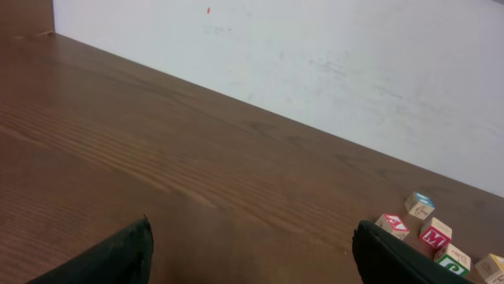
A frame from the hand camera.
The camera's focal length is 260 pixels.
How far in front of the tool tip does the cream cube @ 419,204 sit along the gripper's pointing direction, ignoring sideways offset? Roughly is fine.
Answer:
roughly 27 centimetres
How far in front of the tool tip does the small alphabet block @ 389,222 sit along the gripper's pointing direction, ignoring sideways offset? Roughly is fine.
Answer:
roughly 20 centimetres
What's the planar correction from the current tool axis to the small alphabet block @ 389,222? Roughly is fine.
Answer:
right 19 centimetres and down 18 centimetres
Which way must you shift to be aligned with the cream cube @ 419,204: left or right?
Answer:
right
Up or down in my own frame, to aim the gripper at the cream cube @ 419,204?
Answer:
down
